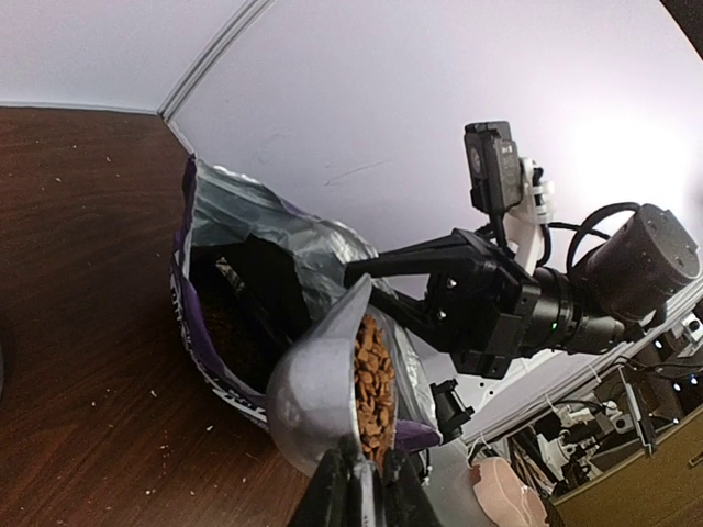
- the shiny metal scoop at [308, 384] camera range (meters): 0.10
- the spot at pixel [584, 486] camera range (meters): 2.30
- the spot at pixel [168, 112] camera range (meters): 0.68
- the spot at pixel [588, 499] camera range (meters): 2.21
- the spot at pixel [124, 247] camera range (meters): 0.39
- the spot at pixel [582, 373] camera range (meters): 0.66
